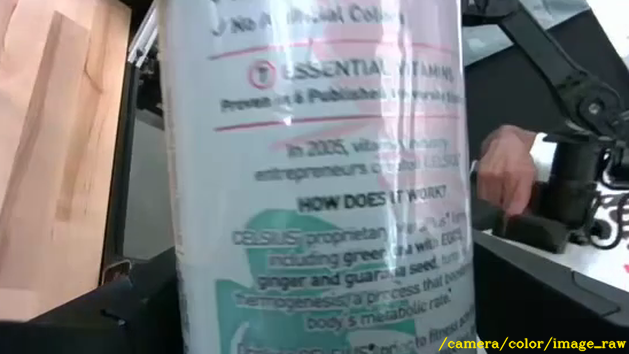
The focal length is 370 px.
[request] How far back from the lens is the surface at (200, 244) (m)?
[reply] 0.065
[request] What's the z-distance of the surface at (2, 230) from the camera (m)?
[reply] 0.320
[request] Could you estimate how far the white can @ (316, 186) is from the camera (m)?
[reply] 0.060
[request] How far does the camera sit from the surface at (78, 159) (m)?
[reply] 0.402
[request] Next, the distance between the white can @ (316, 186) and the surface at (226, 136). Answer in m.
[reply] 0.017
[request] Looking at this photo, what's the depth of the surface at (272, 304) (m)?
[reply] 0.060
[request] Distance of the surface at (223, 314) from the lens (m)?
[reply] 0.063
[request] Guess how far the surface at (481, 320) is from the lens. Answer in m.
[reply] 0.089
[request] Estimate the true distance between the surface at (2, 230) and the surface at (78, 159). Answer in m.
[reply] 0.107
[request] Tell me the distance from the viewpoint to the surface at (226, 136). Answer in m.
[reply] 0.061
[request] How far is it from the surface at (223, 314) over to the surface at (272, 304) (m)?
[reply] 0.009
